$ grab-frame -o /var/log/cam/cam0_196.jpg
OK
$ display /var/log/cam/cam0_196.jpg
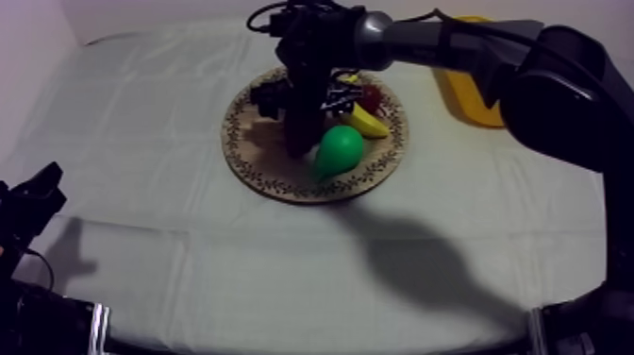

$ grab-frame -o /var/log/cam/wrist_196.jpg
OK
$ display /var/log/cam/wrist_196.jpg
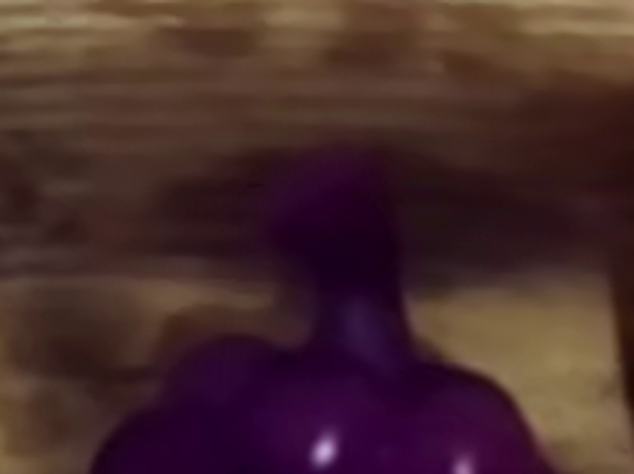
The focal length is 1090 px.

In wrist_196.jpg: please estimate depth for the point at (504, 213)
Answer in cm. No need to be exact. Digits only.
16
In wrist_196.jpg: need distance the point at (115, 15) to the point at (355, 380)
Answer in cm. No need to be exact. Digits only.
8
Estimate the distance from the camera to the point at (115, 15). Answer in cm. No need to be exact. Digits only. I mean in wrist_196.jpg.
16
